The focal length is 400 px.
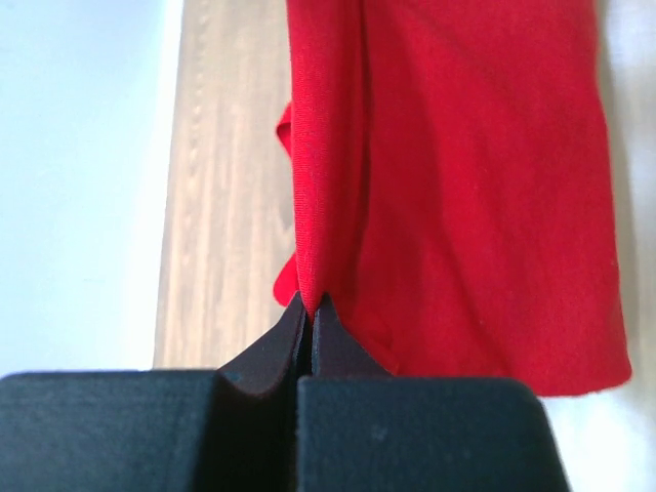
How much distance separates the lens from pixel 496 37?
20.2 centimetres

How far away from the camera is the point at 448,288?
205 millimetres

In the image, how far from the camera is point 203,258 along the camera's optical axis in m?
0.449

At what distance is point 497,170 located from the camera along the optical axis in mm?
201

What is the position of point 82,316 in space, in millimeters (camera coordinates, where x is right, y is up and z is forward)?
(-304, -80, 487)

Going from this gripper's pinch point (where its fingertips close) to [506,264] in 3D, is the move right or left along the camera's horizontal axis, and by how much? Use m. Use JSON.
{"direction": "right", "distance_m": 0.093}

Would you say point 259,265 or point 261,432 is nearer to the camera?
point 261,432

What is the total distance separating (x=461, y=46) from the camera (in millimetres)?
207

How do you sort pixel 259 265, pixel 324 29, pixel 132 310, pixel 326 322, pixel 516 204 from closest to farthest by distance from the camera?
pixel 326 322 → pixel 324 29 → pixel 516 204 → pixel 259 265 → pixel 132 310

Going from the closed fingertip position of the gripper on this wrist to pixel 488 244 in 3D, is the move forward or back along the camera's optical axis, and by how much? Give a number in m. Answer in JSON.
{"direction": "forward", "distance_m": 0.052}

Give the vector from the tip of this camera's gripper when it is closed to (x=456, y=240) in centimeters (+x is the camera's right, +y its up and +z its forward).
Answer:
(7.2, 2.4, 6.0)

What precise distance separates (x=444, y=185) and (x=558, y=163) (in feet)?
0.177

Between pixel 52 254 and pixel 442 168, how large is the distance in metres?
0.454

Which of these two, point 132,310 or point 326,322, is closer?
point 326,322

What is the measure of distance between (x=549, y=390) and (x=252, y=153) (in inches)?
12.71

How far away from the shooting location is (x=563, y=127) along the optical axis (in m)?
0.190

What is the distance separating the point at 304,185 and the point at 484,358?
0.423 feet

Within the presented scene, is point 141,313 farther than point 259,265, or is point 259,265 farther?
point 141,313

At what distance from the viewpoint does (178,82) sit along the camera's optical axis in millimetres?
505

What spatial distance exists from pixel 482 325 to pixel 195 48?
465 mm

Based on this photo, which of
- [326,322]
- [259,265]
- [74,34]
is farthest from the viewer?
[74,34]

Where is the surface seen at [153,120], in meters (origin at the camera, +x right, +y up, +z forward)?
(-0.235, 0.173, 0.528)

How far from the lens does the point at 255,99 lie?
0.402 m

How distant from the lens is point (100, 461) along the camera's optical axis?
29 millimetres

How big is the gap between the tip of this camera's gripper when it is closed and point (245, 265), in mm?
263

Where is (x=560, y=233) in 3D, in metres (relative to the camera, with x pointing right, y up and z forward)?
(0.108, 0.008, 0.188)

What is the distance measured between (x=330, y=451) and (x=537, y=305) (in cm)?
18.8
